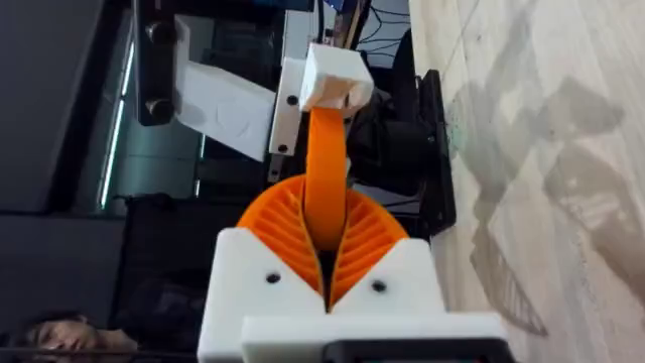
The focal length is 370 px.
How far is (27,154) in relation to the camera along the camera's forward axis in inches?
51.16

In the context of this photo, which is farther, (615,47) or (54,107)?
(54,107)

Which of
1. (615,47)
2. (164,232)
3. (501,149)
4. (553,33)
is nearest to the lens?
(615,47)

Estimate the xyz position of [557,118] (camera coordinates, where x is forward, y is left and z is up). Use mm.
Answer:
(254, -159, 40)

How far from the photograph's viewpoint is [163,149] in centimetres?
194.7

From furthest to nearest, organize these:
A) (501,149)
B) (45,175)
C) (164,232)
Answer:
(45,175) > (164,232) > (501,149)

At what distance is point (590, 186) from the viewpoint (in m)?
0.225

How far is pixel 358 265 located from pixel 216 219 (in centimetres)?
102.2

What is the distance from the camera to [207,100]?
298mm

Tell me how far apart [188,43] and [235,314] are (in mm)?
238

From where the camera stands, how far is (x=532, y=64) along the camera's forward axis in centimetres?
28.4

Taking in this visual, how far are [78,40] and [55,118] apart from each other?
1.055 ft

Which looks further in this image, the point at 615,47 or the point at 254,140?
the point at 254,140

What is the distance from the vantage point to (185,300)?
0.769 m

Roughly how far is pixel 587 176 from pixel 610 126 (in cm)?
3.2

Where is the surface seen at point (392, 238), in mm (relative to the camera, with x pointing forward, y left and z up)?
(165, -29, -28)

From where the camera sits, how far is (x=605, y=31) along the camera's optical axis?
222 millimetres

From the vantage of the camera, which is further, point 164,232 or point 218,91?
point 164,232

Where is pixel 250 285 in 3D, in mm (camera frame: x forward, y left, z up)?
(135, 28, -40)

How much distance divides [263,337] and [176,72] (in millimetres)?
253

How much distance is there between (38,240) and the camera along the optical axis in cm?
110.9

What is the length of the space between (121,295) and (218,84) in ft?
3.204

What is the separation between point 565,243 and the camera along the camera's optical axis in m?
0.240
